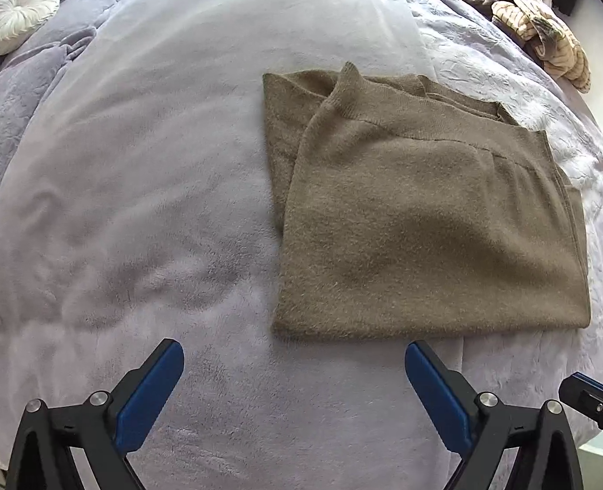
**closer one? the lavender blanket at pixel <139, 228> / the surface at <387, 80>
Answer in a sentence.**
Of the two, the lavender blanket at pixel <139, 228> and the surface at <387, 80>, the one nearest the camera is the lavender blanket at pixel <139, 228>.

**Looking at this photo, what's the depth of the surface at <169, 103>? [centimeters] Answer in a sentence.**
In this image, the depth of the surface at <169, 103> is roughly 21.8 centimeters.

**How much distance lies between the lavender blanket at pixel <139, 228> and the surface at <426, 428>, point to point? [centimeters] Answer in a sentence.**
The surface at <426, 428> lies at a distance from the lavender blanket at pixel <139, 228> of about 29.6 centimeters.

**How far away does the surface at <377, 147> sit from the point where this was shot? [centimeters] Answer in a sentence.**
The surface at <377, 147> sits 22.9 centimeters from the camera.

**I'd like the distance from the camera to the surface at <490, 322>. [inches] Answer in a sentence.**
Measured from the camera, the surface at <490, 322> is 7.4 inches away.

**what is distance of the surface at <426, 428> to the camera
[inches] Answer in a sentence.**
The estimated depth of the surface at <426, 428> from the camera is 6.8 inches.

